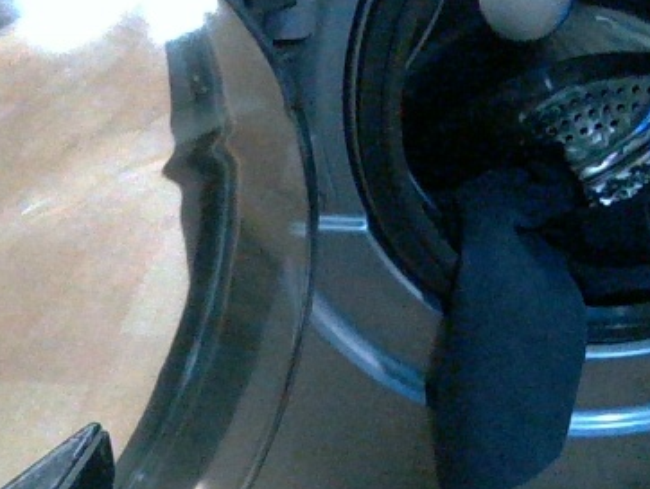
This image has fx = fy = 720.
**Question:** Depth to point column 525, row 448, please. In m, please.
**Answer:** Point column 525, row 448 sits about 0.497 m away.

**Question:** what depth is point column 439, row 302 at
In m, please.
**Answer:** It's roughly 0.529 m from the lens.

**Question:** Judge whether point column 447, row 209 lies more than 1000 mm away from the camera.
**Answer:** no

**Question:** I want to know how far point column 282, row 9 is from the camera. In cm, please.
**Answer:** I'd estimate 39.3 cm.

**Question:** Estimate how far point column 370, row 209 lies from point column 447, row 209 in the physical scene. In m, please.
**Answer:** approx 0.122 m

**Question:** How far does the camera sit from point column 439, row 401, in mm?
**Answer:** Around 524 mm.

